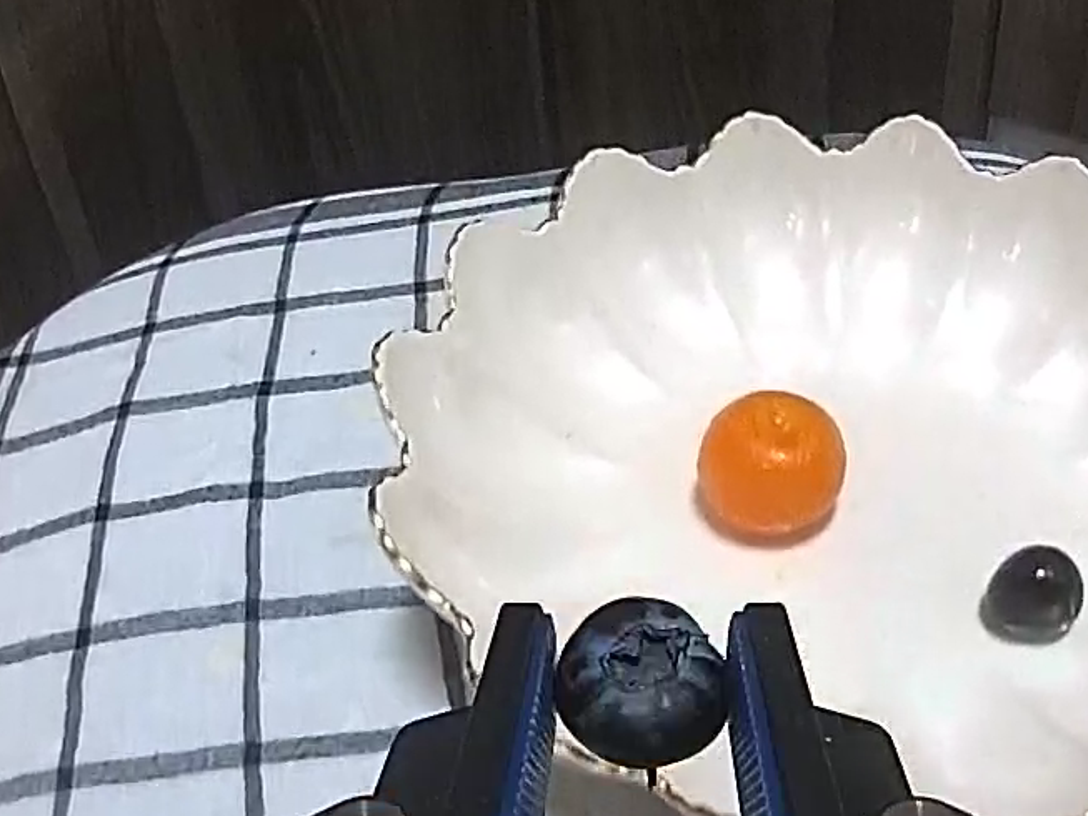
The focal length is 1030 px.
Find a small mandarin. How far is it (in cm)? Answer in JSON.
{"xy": [767, 453], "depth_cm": 29.9}
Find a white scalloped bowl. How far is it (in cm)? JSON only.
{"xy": [1027, 372], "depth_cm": 36.0}
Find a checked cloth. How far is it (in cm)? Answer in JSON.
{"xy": [147, 635], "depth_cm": 29.4}
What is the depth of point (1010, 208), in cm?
36.7
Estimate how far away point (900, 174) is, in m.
0.38
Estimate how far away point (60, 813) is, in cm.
24.4
